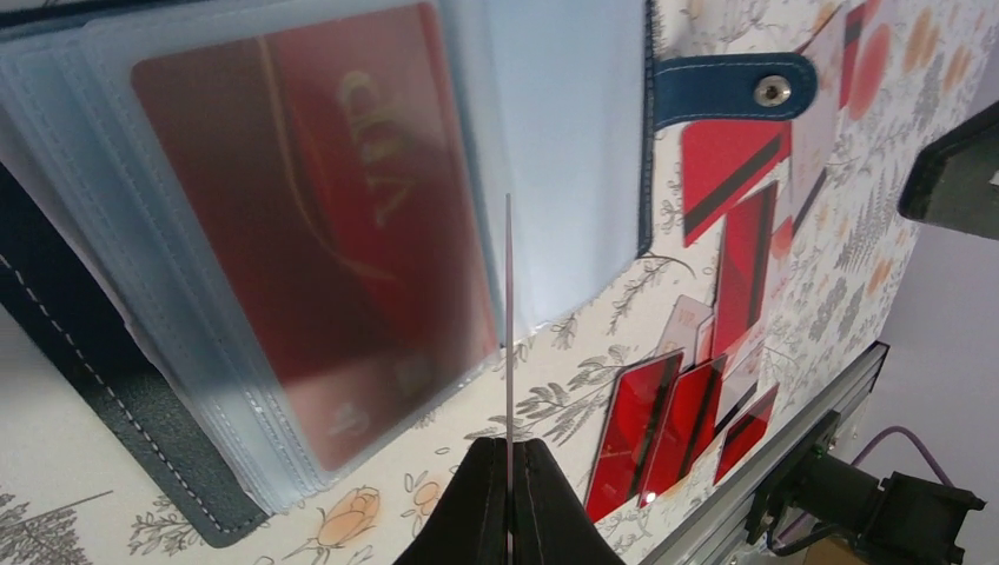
The sleeved red card at (303, 117) has a depth from the camera of 8.5 cm.
